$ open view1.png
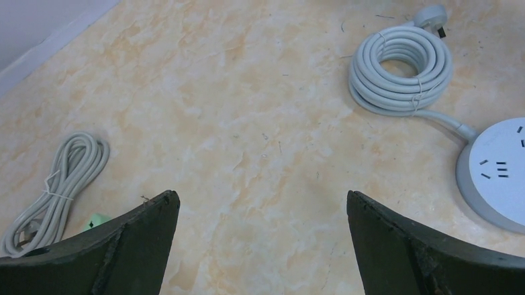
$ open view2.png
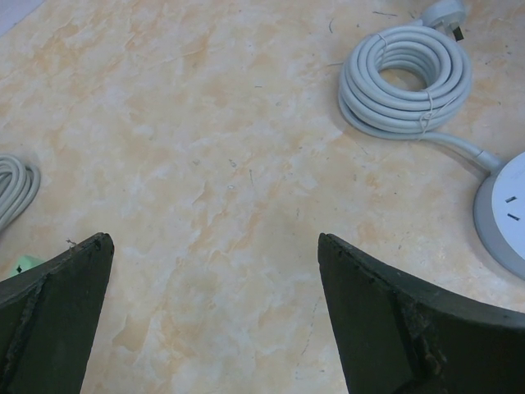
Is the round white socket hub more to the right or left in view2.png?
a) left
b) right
b
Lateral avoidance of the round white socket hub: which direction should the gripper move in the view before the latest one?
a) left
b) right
a
